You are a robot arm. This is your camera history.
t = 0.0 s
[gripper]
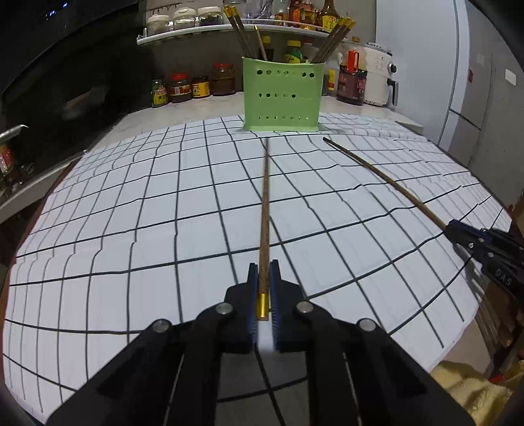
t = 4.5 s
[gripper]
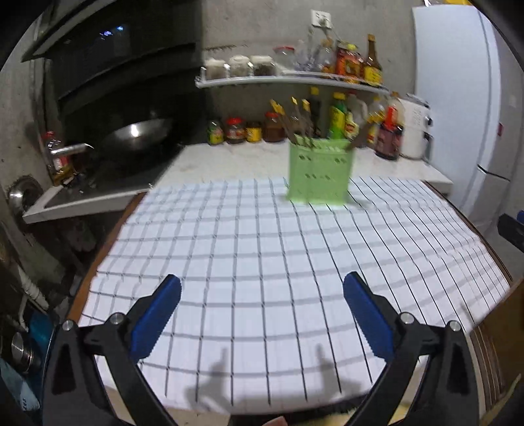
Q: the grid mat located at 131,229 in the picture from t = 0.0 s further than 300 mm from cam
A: No
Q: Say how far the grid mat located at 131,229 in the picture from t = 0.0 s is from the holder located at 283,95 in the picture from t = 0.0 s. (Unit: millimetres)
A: 297 mm
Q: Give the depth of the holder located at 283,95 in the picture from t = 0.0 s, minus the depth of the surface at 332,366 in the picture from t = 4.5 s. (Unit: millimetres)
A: 109 mm
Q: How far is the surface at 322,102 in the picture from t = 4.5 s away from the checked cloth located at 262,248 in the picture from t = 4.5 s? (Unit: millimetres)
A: 755 mm
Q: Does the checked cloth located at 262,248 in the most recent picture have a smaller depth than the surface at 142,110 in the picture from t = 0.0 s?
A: Yes
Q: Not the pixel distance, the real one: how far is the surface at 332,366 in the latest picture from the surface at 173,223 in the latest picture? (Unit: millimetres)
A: 379 mm
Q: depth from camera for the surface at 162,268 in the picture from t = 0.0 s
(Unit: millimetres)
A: 130 mm
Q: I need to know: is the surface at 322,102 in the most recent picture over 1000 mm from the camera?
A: No
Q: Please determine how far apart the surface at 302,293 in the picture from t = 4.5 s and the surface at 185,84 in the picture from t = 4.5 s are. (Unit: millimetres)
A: 874 mm
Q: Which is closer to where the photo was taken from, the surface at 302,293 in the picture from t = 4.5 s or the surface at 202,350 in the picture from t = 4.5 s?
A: The surface at 202,350 in the picture from t = 4.5 s
